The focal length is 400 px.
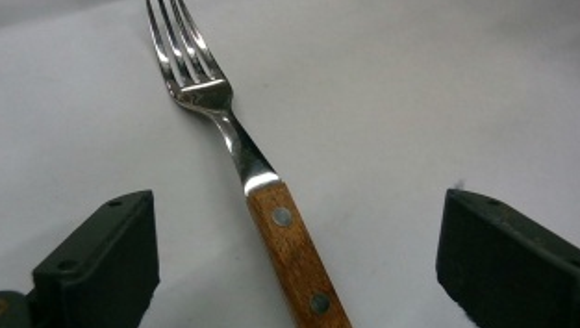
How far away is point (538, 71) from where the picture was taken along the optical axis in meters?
0.218

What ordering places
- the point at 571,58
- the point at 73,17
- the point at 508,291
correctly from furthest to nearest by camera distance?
the point at 571,58
the point at 73,17
the point at 508,291

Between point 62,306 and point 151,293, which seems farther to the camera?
point 151,293

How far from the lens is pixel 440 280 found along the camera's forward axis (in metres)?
0.101

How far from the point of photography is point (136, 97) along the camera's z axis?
0.157m

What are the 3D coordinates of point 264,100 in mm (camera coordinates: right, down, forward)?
(-11, -26, 169)

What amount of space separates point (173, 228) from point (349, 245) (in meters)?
0.061

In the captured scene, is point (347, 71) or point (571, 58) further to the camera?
point (571, 58)

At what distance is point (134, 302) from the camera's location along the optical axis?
79mm

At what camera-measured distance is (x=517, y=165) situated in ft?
0.591

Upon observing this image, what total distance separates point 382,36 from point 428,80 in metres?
0.033

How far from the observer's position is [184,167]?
145 millimetres

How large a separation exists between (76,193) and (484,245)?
0.398 ft

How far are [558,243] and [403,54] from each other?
146 millimetres

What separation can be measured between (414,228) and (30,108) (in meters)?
0.149

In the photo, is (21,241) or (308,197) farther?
(308,197)

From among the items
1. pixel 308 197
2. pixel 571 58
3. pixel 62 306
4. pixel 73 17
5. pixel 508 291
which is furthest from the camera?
pixel 571 58

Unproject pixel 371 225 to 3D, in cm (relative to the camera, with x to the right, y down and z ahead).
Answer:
(3.0, 2.3, 14.9)

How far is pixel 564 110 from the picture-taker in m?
0.207

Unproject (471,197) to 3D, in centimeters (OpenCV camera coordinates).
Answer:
(4.1, 0.8, 9.3)

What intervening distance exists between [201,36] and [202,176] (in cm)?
7.1

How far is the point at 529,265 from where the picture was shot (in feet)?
0.241

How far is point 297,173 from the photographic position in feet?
0.504
